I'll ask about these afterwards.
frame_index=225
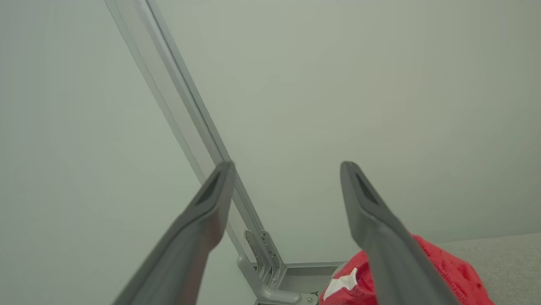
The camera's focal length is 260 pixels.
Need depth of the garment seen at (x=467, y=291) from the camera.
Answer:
about 26.8 cm
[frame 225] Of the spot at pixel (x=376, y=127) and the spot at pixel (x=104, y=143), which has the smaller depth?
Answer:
the spot at pixel (x=104, y=143)
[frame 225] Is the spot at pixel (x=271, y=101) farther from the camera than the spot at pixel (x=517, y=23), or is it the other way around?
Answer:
the spot at pixel (x=271, y=101)
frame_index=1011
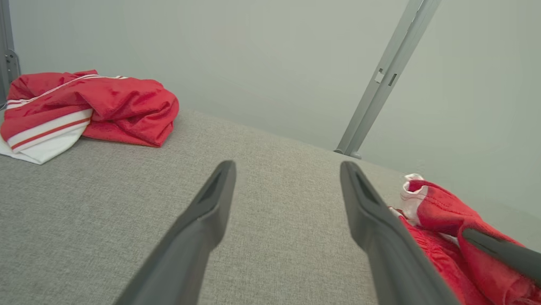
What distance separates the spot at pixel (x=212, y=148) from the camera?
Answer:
about 35.2 cm
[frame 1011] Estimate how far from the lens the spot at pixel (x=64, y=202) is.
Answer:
about 22.7 cm
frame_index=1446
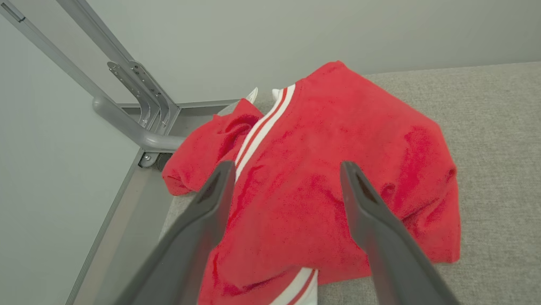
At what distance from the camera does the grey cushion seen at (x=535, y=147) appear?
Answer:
about 15.3 cm
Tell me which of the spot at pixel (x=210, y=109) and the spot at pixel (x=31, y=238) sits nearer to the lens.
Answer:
the spot at pixel (x=31, y=238)
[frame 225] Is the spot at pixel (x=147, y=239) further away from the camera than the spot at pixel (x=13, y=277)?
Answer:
yep
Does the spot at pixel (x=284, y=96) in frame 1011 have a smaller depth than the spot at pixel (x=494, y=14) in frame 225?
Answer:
nope
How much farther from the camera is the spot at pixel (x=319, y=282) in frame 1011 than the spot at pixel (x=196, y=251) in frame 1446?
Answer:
16.6 cm
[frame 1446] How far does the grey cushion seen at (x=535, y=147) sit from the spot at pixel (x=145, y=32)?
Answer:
about 57.6 cm
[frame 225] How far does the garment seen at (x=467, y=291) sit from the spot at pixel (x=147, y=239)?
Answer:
about 55.1 cm
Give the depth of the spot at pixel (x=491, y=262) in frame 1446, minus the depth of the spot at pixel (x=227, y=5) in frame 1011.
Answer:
-45.6 cm
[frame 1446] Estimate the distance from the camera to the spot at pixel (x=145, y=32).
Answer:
about 49.8 cm
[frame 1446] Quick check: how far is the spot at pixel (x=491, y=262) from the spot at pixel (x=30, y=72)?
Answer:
about 61.1 cm
